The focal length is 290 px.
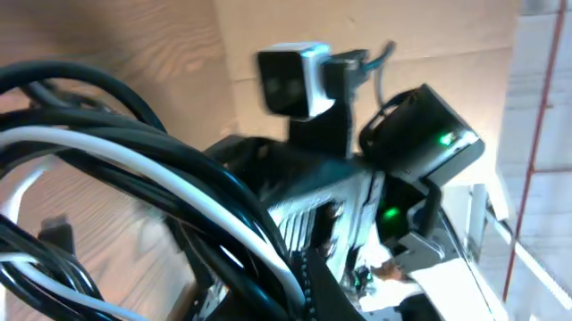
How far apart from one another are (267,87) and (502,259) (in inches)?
159.66

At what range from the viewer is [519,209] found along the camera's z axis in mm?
2992

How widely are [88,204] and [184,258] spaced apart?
241 millimetres

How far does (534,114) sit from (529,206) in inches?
38.26

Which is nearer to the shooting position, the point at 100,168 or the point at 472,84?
the point at 100,168

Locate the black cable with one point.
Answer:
(95,75)

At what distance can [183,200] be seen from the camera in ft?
0.22

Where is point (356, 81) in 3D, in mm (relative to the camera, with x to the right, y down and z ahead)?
(41, -48, 174)

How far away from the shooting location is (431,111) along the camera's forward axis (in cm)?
19.9

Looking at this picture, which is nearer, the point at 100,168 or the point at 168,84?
the point at 100,168

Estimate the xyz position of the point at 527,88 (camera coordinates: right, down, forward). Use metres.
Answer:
(2.148, -0.649, 2.575)

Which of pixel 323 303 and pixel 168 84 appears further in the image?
pixel 168 84

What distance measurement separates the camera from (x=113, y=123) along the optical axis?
72 millimetres

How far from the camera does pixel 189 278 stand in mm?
536

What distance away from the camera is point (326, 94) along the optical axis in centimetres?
17.0

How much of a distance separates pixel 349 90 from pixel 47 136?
0.14 meters

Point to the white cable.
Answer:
(132,155)

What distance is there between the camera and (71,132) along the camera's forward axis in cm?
6.6

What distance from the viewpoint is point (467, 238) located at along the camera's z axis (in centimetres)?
354.3
